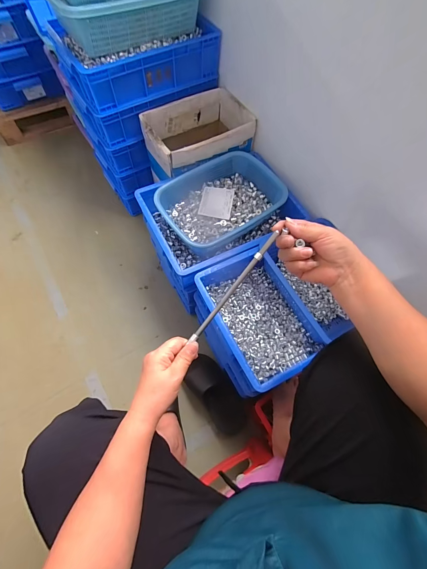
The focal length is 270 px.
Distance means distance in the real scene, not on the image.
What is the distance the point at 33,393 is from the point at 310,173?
1035 mm

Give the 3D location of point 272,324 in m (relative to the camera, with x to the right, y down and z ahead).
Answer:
(0.153, 0.103, 0.692)

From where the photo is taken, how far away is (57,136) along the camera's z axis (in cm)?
129.4

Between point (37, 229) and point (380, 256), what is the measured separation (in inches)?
46.75

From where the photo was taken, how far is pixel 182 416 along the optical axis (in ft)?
2.627

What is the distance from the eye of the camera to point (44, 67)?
1.126 metres

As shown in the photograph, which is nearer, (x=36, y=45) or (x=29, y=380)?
(x=29, y=380)

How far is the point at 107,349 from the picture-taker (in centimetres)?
87.8

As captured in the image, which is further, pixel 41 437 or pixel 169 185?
pixel 169 185

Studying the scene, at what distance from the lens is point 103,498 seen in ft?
1.015

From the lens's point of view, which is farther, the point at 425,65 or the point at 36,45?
the point at 36,45

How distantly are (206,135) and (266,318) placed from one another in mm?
736

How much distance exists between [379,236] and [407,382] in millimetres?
454

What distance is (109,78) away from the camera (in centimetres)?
68.9

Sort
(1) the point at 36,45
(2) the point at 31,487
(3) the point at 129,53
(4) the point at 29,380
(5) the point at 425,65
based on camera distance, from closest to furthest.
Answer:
1. (2) the point at 31,487
2. (5) the point at 425,65
3. (3) the point at 129,53
4. (4) the point at 29,380
5. (1) the point at 36,45

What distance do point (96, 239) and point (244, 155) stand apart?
0.656 m

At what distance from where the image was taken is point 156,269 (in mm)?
1026

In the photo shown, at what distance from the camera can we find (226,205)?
0.772 m

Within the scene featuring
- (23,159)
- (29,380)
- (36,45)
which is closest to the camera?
(29,380)

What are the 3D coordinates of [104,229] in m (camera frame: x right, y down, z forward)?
(-0.450, -0.229, 1.108)

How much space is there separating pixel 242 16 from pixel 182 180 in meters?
0.435

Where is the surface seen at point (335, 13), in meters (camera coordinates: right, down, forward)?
(0.247, -0.551, 0.544)

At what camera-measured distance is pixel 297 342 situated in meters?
0.654
